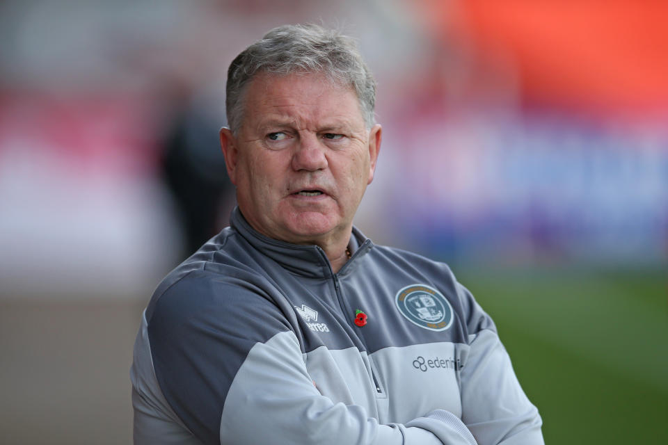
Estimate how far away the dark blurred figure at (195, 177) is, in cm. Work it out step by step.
Opposite edges: (182, 100), (201, 246)
True size ≈ 31.6 cm
Size in pixels = √((201 − 182)² + (246 − 100)²) = 147 px
Focal length ≈ 6860 px
Distance = focal length × true size / size in pixels = 6860 × 31.6 / 147 = 1474.7 cm
